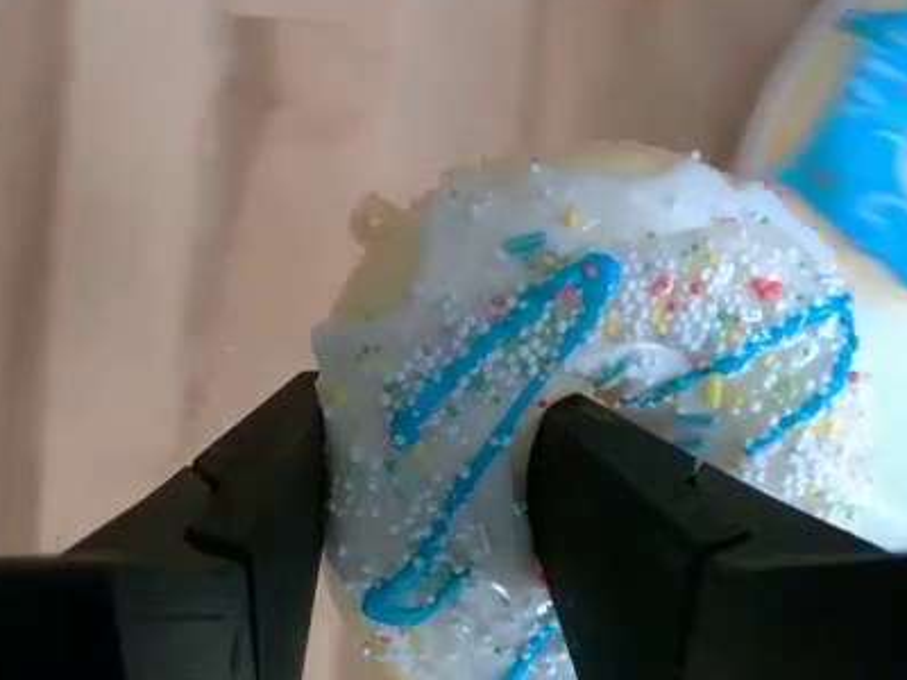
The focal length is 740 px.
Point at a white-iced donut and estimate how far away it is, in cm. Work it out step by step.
Location: (606, 275)
Opposite edges: (327, 437), (859, 383)
Size in the image = sqrt((859 - 327)**2 + (437 - 383)**2) = 535 px
Physical size ~ 6.6 cm
Distance from the camera = focal length * physical size / size in the image = 740 * 6.6 / 535 = 9.1 cm
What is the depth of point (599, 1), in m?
0.20
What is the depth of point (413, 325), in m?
0.09
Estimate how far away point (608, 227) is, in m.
0.09
